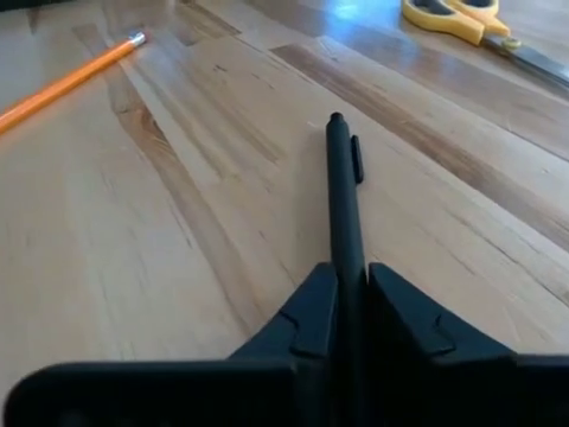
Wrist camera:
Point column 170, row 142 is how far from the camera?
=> 174 mm
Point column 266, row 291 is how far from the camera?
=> 113 mm
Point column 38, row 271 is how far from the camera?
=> 125 mm
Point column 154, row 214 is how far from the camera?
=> 141 mm
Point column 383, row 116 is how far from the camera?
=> 180 mm
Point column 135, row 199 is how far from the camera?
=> 147 mm
